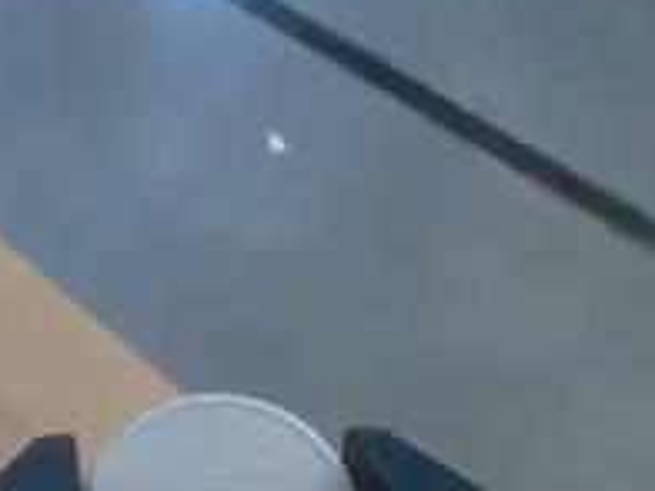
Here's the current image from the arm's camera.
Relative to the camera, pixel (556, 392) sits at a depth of 5.1 feet.
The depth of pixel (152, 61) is 6.3 feet.
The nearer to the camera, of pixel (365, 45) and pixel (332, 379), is pixel (332, 379).
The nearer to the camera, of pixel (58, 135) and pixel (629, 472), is pixel (629, 472).
